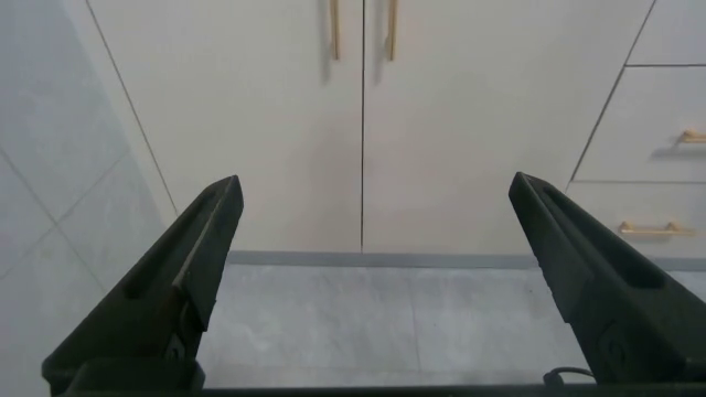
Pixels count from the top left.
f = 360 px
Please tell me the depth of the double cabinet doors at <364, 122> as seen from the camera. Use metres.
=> About 0.627 m.
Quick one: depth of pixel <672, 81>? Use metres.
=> About 0.563 m.
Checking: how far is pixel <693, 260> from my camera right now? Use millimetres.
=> About 880 mm.
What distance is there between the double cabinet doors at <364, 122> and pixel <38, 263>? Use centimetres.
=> About 55.1 cm.
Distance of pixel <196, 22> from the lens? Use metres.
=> About 0.532 m.
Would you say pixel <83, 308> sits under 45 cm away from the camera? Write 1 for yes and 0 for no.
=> 0
